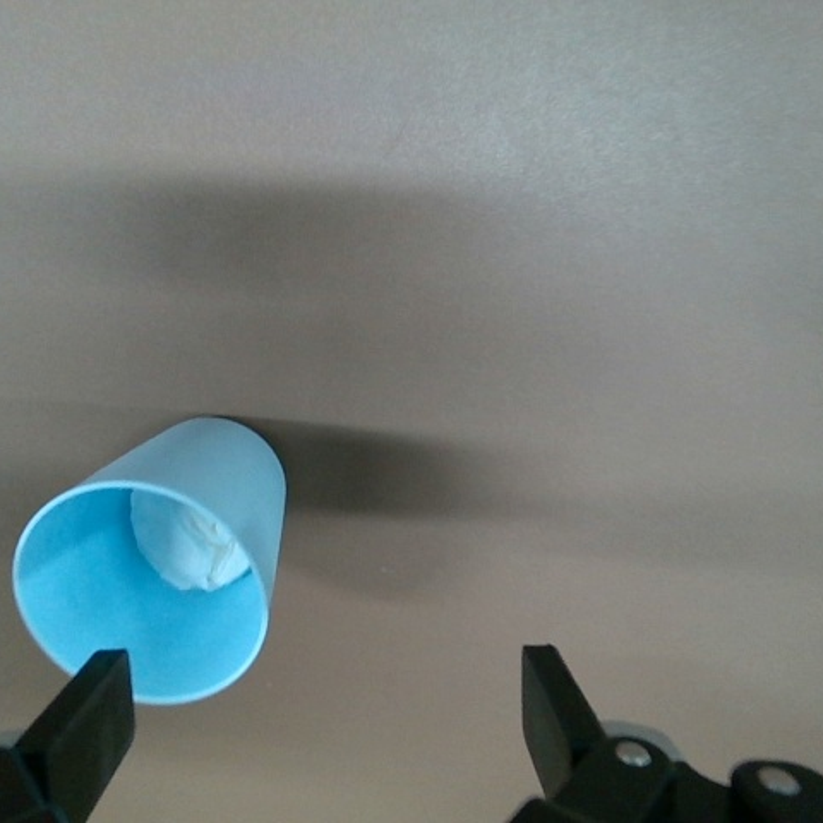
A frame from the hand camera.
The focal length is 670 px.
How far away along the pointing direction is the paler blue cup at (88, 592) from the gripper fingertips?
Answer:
approx. 6.1 centimetres
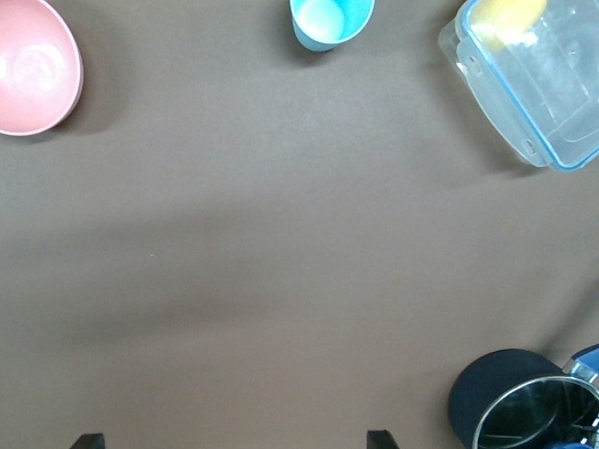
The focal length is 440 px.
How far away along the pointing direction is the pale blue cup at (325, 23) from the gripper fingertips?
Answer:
approx. 33.4 centimetres
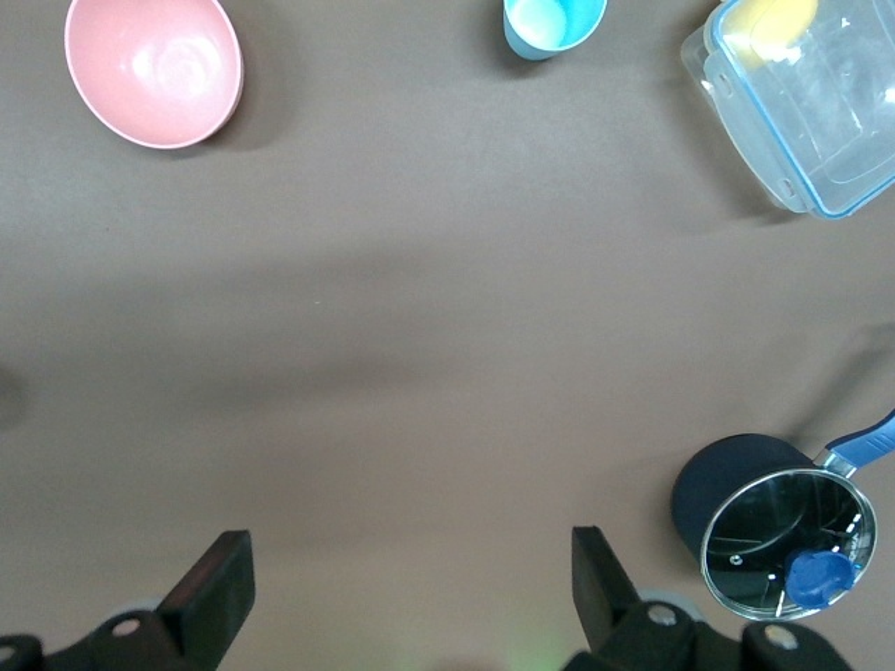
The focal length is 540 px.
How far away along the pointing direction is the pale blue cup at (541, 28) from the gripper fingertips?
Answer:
approx. 33.2 centimetres
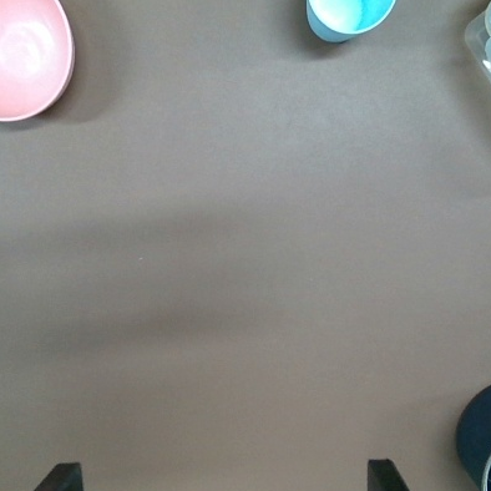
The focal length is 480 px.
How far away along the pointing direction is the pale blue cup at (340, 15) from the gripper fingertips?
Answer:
approx. 33.1 centimetres
